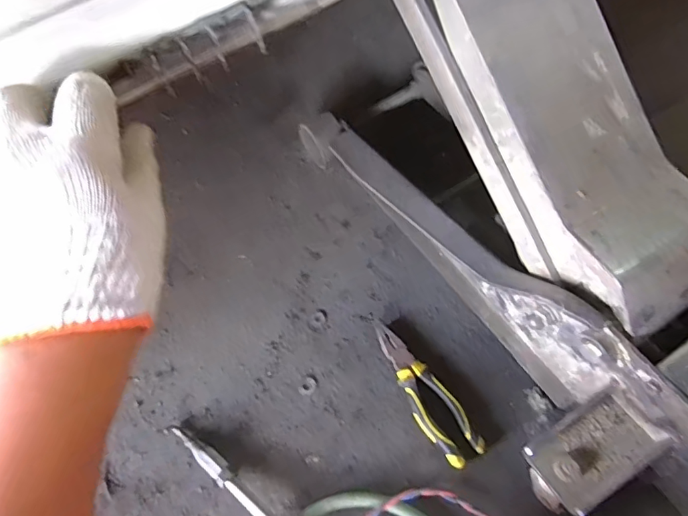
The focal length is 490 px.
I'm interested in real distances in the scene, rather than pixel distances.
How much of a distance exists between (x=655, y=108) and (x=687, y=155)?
13.3cm

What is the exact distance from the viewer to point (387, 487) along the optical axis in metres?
0.598

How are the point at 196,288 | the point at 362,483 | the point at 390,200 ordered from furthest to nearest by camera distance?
the point at 196,288 > the point at 390,200 > the point at 362,483

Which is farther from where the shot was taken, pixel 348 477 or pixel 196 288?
pixel 196 288

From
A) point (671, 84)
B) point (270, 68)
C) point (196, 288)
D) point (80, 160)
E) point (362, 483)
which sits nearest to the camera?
point (80, 160)

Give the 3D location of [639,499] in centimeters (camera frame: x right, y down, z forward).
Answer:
(34.1, 27.8, 56.6)

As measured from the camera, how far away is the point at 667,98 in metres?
1.127

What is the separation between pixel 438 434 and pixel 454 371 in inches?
3.52

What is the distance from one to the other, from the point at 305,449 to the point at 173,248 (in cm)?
37.8

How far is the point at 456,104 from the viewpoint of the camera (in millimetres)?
526

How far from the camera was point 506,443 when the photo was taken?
608 millimetres

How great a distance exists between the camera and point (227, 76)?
95.1cm

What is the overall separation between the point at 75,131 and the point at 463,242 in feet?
1.552

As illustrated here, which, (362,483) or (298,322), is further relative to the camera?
(298,322)

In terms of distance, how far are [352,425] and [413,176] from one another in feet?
1.414

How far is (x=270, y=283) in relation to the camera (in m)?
0.731

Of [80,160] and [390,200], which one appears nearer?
[80,160]

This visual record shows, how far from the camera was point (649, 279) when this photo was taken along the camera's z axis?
1.541ft

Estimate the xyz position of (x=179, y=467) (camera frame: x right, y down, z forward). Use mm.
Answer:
(-208, 265, 624)

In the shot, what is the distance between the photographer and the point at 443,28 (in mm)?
503

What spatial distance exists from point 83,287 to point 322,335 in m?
0.486

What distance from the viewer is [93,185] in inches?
8.64

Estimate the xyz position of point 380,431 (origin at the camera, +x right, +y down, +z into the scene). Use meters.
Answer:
(0.047, 0.221, 0.628)
